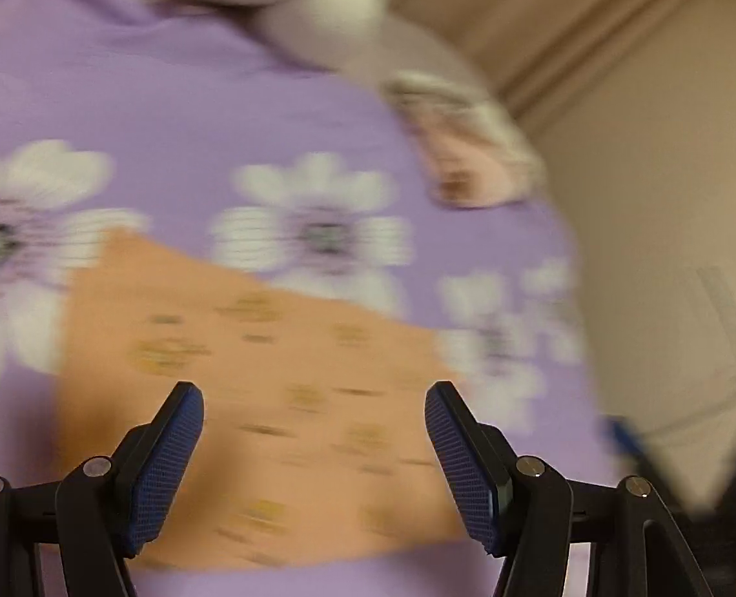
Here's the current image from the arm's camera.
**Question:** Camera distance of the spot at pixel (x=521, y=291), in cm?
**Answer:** 67.6 centimetres

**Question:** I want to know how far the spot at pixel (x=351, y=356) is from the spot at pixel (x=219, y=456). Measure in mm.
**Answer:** 153 millimetres

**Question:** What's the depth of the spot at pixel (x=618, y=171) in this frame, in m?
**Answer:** 1.179 metres

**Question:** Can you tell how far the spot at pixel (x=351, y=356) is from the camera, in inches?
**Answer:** 13.9 inches

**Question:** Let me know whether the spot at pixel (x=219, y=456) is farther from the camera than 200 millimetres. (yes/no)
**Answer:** Yes

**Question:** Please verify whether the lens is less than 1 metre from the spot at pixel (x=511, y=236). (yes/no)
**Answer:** Yes

